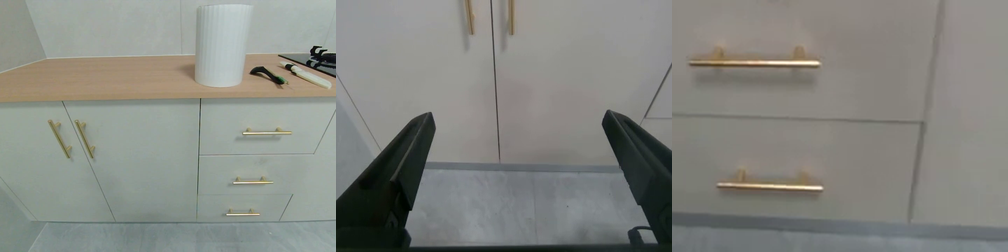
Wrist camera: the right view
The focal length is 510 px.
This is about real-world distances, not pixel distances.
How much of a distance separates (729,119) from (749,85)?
73 millimetres

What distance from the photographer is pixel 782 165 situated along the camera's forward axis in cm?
76.6

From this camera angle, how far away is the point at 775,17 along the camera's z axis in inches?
22.73

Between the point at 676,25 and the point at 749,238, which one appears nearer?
the point at 676,25

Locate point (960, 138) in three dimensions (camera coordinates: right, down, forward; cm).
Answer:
(16.4, 1.6, 72.0)

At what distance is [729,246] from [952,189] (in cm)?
38.7

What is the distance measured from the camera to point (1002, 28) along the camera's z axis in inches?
23.17

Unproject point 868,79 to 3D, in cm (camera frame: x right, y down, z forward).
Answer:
(3.4, -6.0, 64.4)

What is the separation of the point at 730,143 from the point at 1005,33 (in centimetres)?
39.8

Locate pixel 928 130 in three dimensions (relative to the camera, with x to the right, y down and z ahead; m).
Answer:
(0.120, 0.005, 0.709)

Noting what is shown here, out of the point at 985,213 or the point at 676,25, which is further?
the point at 985,213

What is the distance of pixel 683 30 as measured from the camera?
591mm

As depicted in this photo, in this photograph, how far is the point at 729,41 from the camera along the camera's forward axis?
0.602 m

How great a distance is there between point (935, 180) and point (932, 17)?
0.294m

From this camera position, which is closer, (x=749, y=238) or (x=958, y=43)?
(x=958, y=43)

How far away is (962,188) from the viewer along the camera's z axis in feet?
2.628

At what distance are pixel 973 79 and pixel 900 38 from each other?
112mm

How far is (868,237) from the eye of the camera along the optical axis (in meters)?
0.923

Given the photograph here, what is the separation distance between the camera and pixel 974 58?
0.619 meters

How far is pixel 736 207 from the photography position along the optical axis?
2.796 feet

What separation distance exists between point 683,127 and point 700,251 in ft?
0.883
